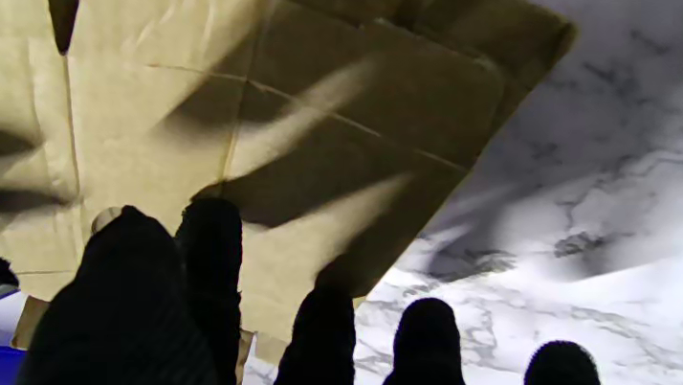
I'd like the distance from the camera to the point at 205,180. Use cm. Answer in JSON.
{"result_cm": 13.1}
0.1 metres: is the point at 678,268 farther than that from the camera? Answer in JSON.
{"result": true}
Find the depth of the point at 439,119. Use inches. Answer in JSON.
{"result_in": 4.5}
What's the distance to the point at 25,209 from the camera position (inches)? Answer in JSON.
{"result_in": 5.8}
